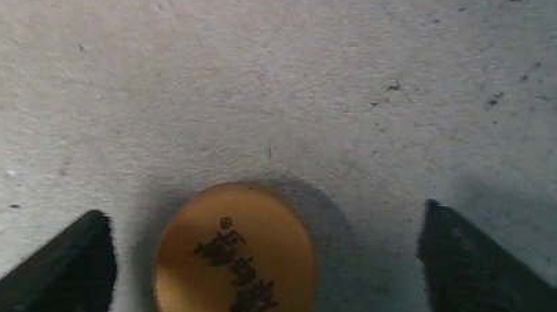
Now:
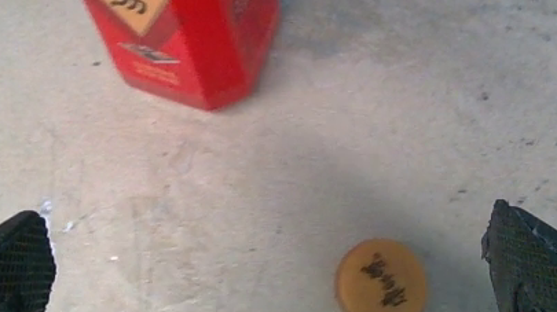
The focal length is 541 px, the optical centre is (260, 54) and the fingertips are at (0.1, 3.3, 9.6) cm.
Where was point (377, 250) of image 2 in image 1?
[229, 211]
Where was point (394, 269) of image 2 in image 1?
[255, 245]
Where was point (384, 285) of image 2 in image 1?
[236, 277]
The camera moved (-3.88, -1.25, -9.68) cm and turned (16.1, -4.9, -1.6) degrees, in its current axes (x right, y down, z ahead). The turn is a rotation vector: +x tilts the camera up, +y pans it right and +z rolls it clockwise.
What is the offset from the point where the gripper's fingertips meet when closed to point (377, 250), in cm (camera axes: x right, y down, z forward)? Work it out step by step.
In image 1: (229, 211)
Lens distortion: small
With the camera's turn undone = (229, 211) rotated by (-16.1, 4.9, 1.6) degrees = (267, 395)
Parallax in y = 395 − 250 = 145 px
Pixels from centre = 395 − 54 = 341 px
Depth = (focal length × move down − pixels from centre × move ahead) ÷ parallax = (541 × (-1.25) − 341 × (-9.68)) ÷ 145 = (-676.25 − (-3300.88)) ÷ 145 = 2624.63 ÷ 145 = 18.1 cm
Right of the camera = (x − centre x) × depth ÷ focal length = (377 − 260) × 18.1 ÷ 541 = 3.9 cm
Down from the camera = (y − centre y) × depth ÷ focal length = (250 − 54) × 18.1 ÷ 541 = 6.6 cm
Offset = (right, down, depth) − fingertips = (3.9, 6.6, 18.1) − (0.1, 3.3, 9.6) = (3.8, 3.3, 8.5) cm
If I closed now, would that point be between the fingertips? no
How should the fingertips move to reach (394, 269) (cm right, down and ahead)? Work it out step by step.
In image 1: (255, 245)
Lens distortion: small
With the camera's turn undone = (255, 245) rotated by (-16.1, 4.9, 1.6) degrees = (296, 442)
Parallax in y = 442 − 269 = 173 px
Pixels from centre = 442 − 54 = 388 px
Depth = (focal length × move down − pixels from centre × move ahead) ÷ parallax = (541 × (-1.25) − 388 × (-9.68)) ÷ 173 = (-676.25 − (-3755.84)) ÷ 173 = 3079.59 ÷ 173 = 17.8 cm
Right of the camera = (x − centre x) × depth ÷ focal length = (394 − 260) × 17.8 ÷ 541 = 4.4 cm
Down from the camera = (y − centre y) × depth ÷ focal length = (269 − 54) × 17.8 ÷ 541 = 7.1 cm
Offset = (right, down, depth) − fingertips = (4.4, 7.1, 17.8) − (0.1, 3.3, 9.6) = (4.3, 3.8, 8.2) cm
If I closed now, would that point be between the fingertips? no
